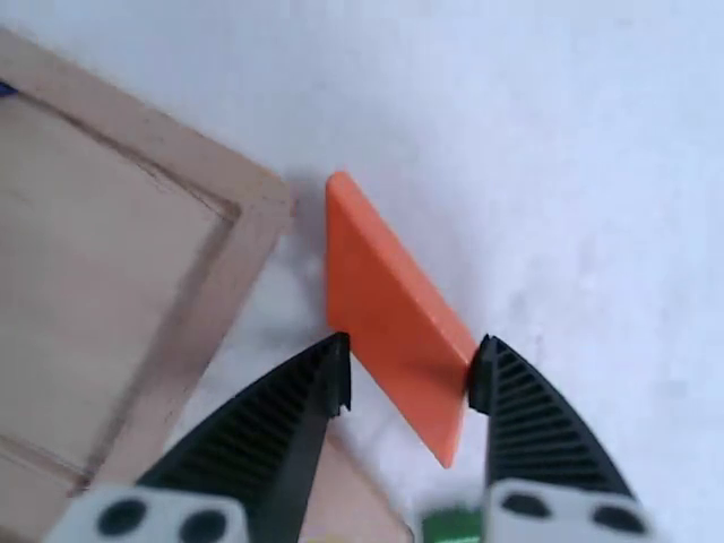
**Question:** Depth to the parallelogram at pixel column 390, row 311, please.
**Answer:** 11.1 cm

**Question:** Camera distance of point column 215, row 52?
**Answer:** 10.8 cm

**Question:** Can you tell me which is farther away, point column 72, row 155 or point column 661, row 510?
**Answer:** point column 661, row 510

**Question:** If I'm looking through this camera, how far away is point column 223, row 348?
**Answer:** 12.2 cm

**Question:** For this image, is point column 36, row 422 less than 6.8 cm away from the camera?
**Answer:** no

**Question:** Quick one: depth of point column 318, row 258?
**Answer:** 11.9 cm

